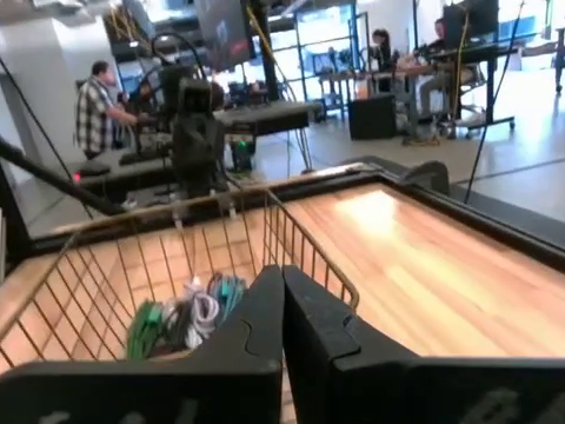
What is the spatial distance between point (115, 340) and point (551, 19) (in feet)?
21.802

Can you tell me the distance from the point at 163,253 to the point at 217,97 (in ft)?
0.886

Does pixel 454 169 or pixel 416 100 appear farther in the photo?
pixel 416 100

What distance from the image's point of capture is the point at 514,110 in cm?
526.8

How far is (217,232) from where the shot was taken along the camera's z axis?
679 millimetres

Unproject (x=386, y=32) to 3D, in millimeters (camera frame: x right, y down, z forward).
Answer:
(1431, -2491, 5457)

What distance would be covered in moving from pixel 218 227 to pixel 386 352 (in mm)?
655

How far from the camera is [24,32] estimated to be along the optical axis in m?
4.762

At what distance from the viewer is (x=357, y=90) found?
577.6 cm

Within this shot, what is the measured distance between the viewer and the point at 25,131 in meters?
5.173

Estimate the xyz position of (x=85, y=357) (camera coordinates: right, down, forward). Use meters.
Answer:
(-0.213, 0.158, 0.392)

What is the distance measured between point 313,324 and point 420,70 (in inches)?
219.01

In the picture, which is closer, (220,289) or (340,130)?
(220,289)

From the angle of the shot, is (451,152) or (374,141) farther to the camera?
(374,141)

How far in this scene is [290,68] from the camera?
559.9 centimetres

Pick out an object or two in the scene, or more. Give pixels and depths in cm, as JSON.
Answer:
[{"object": "basket", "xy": [250, 250], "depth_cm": 59.1}, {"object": "person", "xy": [97, 100], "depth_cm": 308.8}]

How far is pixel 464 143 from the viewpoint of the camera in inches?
178.53

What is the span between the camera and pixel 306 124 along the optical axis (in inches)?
44.64
